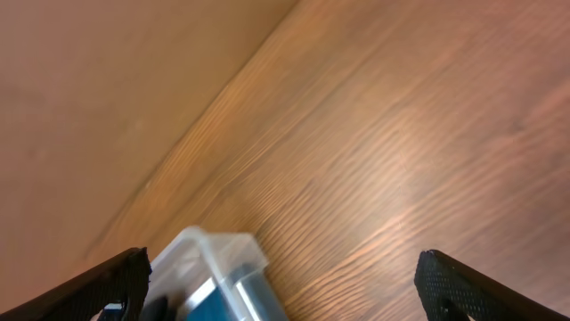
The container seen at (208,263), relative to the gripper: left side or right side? Going by the photo, left.
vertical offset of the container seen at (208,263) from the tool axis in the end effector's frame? Move 19.9 cm down.
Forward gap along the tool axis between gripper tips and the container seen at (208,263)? Looks like 20.4 cm.
